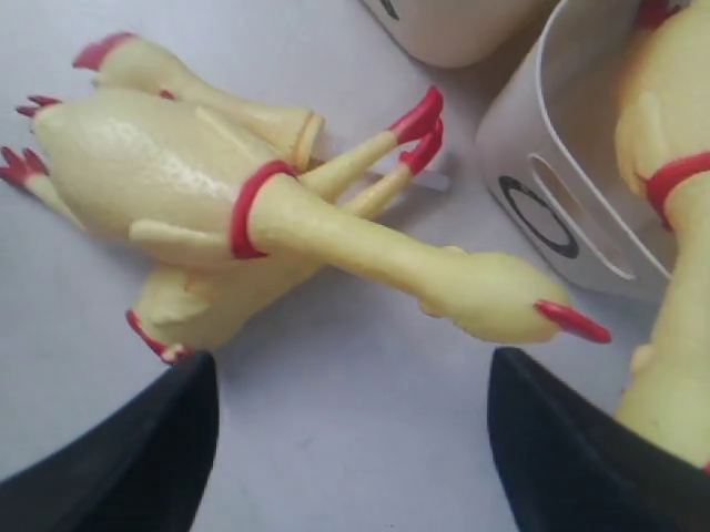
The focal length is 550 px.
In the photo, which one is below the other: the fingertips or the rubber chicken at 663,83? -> The fingertips
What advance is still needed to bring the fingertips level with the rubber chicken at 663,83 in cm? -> Around 17.3 centimeters
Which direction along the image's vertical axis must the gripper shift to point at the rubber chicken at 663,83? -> Up
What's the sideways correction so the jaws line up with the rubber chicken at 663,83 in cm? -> Right: 15.2 centimeters
